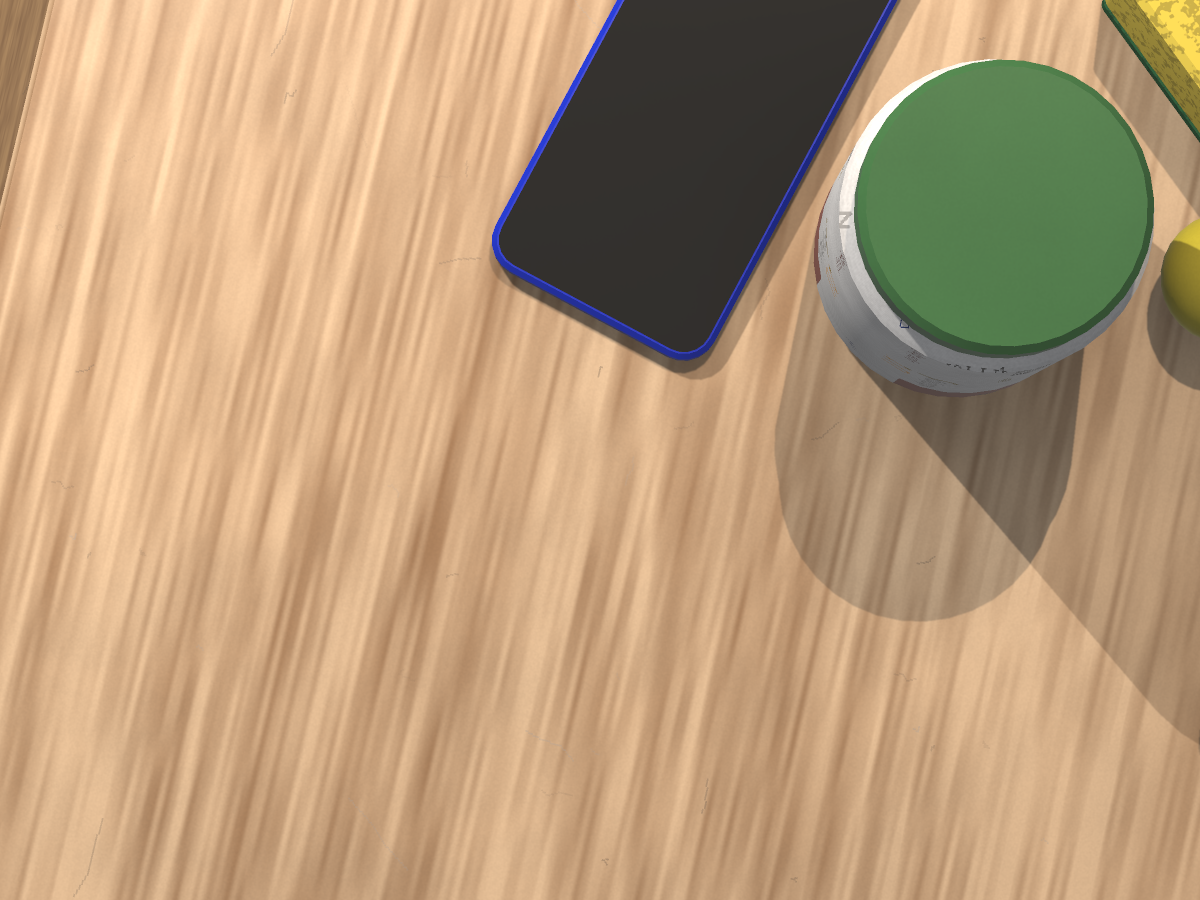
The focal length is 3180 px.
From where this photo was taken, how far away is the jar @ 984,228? 79.0 cm.
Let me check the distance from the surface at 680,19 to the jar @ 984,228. 15.2 cm.
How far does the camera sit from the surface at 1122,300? 80.7 cm.
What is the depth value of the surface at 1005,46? 91.3 cm.
